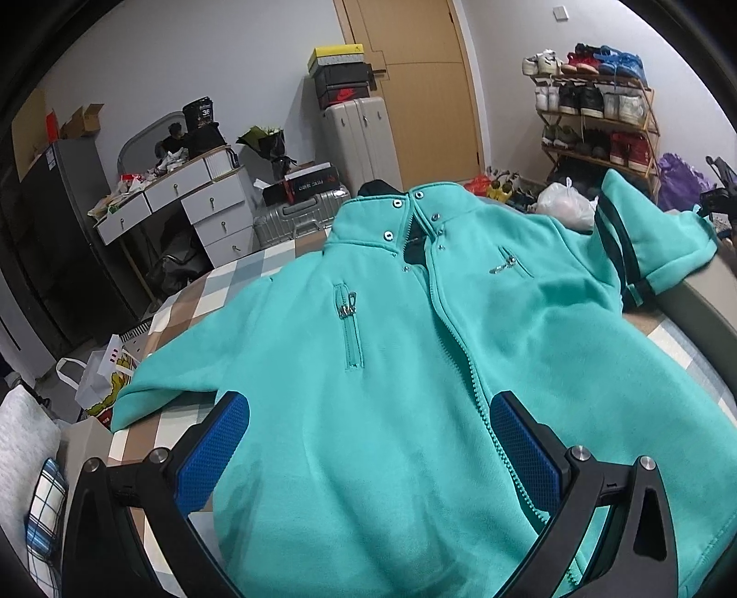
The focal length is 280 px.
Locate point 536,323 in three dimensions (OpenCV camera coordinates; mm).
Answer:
(143, 8, 214)

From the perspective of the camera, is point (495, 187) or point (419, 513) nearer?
point (419, 513)

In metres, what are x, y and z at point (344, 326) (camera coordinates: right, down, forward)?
(-0.025, 0.012, 0.276)

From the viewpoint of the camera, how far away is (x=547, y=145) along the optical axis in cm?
101.5

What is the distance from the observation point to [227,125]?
1285 millimetres

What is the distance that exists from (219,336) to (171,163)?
138.9cm

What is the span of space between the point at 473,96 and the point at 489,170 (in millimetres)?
602

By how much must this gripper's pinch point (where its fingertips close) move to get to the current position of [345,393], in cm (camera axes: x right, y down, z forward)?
(-1.8, 2.8, 8.5)

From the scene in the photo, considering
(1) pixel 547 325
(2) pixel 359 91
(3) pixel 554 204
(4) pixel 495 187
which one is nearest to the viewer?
(1) pixel 547 325

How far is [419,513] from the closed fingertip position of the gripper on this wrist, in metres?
0.085

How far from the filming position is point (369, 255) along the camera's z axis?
1.171ft

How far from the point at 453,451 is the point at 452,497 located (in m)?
0.035

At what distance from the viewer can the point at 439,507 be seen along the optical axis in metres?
0.135

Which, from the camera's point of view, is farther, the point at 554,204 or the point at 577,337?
the point at 554,204

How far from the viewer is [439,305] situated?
25.5 cm

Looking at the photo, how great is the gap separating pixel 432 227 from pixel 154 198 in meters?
1.416

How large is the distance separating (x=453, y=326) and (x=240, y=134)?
1795 mm

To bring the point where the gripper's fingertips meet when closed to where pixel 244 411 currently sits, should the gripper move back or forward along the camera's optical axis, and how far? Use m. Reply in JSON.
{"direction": "back", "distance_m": 0.025}

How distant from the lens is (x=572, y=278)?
0.211m

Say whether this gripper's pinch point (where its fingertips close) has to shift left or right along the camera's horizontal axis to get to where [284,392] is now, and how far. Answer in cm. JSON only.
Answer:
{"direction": "left", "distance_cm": 6.6}

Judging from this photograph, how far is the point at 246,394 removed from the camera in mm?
207

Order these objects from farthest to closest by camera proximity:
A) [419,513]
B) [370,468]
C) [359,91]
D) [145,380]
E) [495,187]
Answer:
[495,187]
[359,91]
[145,380]
[370,468]
[419,513]

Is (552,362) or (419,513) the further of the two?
(552,362)

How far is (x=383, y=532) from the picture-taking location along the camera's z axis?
0.416 ft

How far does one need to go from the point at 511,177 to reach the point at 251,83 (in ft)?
5.702

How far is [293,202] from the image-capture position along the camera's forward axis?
1117mm

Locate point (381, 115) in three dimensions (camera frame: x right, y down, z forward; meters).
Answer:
(0.056, -0.959, 1.125)
